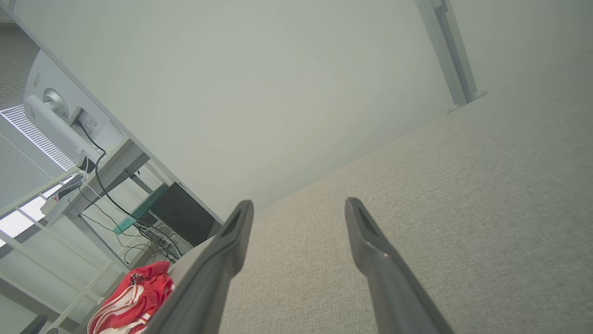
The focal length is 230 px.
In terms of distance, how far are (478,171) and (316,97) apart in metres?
0.51

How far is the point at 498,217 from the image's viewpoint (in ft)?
0.64

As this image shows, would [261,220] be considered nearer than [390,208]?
No

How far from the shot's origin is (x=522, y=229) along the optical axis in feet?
0.57

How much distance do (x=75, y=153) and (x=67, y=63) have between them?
17.72 inches

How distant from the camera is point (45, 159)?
1.91 m

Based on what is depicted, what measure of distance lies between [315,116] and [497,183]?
0.54 metres

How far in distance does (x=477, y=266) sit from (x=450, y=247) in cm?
2.7

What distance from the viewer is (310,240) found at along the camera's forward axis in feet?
1.09

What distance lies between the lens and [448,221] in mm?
220

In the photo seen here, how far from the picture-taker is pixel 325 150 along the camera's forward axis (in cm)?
75.0

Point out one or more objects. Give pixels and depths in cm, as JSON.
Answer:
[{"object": "garment", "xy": [134, 296], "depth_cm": 44.0}]

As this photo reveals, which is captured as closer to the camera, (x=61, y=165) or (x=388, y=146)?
(x=388, y=146)

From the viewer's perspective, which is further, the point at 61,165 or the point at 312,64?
the point at 61,165

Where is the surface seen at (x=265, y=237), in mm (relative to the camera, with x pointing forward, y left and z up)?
(423, 58, -96)

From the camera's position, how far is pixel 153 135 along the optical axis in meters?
0.83

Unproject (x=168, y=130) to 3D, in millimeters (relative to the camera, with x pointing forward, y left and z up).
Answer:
(812, 458, 198)

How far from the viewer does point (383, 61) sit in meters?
0.60
